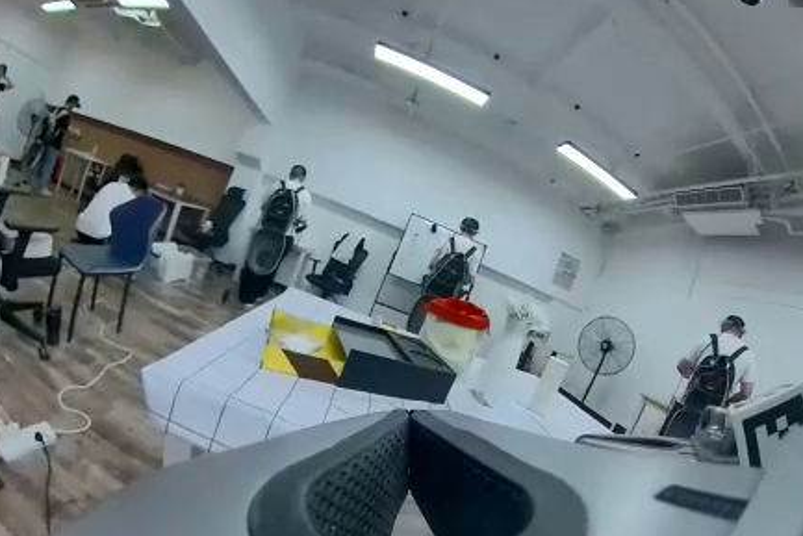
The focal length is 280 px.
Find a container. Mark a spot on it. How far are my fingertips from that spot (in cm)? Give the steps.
Where the fingertips would meet: at (425, 402), depth ≈ 11.0 cm
Container: at (455, 325), depth ≈ 74.8 cm
Ahead = object depth − fingertip depth = 74.8 − 11.0 = 63.8 cm
Right of the fingertips ≈ 12.5 cm
Down from the fingertips ≈ 8.8 cm
Total distance = √(ahead² + right² + down²) = √(63.8² + 12.5² + 8.8²) = 65.6 cm
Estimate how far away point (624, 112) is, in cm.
233.6
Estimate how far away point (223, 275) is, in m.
3.27
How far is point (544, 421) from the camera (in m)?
0.70
